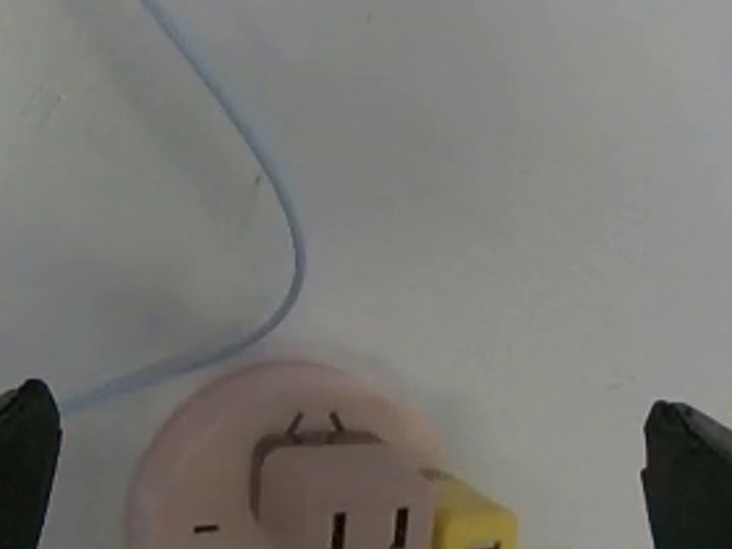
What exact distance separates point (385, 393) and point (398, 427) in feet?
0.065

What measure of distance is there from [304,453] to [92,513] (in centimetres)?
8.1

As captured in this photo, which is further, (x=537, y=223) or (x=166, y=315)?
(x=537, y=223)

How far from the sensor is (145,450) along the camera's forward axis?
1.058 feet

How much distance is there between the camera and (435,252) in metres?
0.357

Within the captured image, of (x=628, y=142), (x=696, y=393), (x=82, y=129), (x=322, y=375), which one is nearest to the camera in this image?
(x=82, y=129)

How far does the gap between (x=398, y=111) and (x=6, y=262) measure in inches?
5.29

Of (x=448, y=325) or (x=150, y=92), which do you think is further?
(x=448, y=325)

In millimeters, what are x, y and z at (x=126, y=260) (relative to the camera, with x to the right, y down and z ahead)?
(-73, -4, 314)

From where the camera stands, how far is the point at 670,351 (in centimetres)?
40.5

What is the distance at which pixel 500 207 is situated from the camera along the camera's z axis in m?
0.365

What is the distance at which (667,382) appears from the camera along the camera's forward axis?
1.334 feet

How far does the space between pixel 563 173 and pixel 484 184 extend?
0.110 ft

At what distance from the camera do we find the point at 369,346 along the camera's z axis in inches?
13.79

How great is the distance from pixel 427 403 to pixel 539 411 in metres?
0.048

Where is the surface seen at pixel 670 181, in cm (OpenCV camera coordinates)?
(11.9, -3.6, 39.6)

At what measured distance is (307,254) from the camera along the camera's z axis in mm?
338

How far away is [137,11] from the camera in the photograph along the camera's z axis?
30.7cm

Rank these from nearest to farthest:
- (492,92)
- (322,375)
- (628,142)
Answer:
(322,375) < (492,92) < (628,142)

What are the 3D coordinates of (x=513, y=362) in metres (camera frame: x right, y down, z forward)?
(0.054, 0.032, 0.375)

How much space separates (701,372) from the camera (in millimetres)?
413

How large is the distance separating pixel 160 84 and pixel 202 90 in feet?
0.043

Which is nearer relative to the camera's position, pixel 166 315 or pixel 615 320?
pixel 166 315
